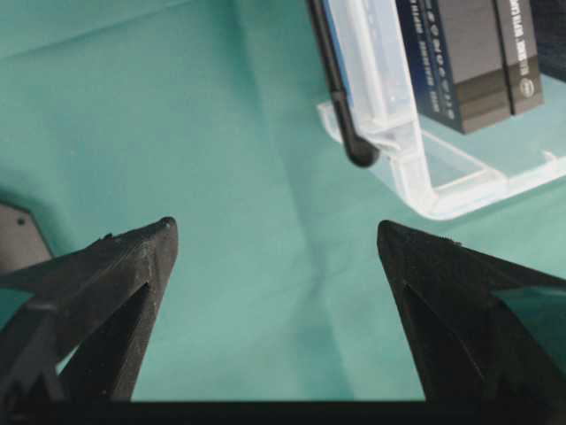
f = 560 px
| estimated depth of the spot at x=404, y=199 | 292 mm. |
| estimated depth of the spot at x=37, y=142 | 389 mm. |
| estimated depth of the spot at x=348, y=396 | 540 mm. |
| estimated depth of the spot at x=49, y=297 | 100 mm. |
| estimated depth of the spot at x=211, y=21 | 389 mm. |
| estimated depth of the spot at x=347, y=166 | 453 mm. |
